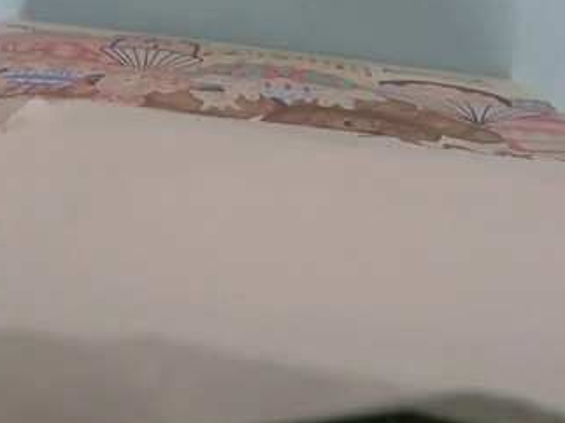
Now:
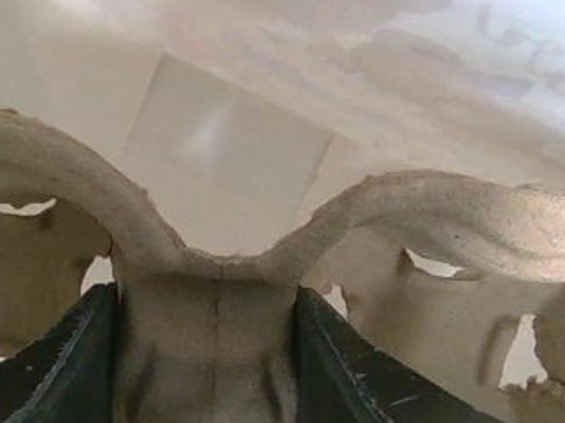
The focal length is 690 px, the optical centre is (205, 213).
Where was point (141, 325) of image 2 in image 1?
moved
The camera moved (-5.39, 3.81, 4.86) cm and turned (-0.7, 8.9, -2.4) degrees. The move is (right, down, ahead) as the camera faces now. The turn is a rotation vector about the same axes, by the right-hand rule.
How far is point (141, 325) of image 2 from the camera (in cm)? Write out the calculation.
Same point in image 1: it moved, so can't triangulate
Depth: about 12.3 cm
